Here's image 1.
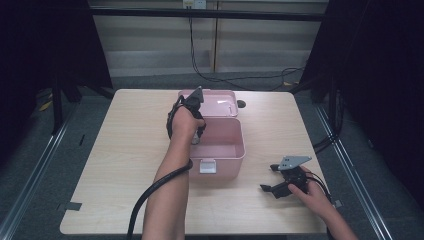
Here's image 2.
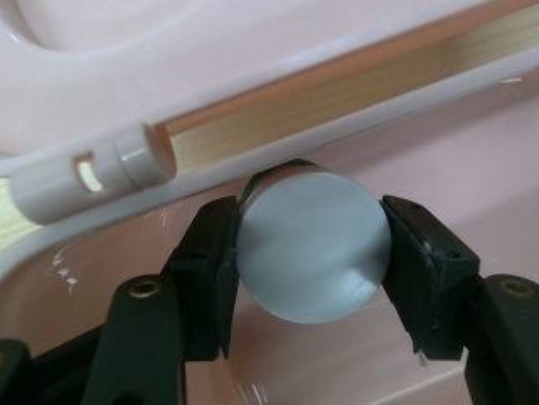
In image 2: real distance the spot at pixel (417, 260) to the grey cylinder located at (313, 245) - 0.022 m
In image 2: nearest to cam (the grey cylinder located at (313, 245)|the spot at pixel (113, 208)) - The spot at pixel (113, 208)
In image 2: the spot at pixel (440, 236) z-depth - 0.078 m
